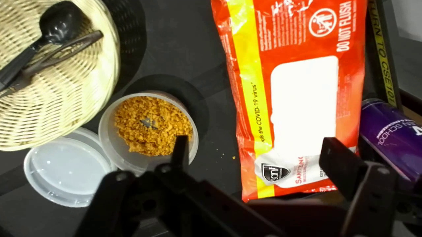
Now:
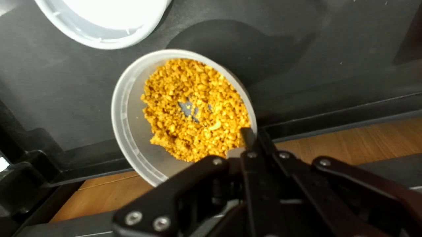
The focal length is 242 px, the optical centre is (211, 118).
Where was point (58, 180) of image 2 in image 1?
out of view
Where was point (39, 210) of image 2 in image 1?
out of view
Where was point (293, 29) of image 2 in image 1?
hidden
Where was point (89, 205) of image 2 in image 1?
out of view
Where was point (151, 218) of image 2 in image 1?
on the gripper
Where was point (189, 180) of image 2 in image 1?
on the gripper
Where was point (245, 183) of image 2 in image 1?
on the gripper
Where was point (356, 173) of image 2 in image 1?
on the gripper
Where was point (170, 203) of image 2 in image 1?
on the gripper
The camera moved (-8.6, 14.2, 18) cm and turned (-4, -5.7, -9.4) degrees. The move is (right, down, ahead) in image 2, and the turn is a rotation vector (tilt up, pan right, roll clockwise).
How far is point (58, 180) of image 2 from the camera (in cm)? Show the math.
Match in image 1: out of view, so can't triangulate
Depth by eye ≈ 33.3 cm
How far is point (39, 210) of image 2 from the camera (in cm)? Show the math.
Match in image 1: out of view, so can't triangulate
Depth by eye ≈ 46.3 cm
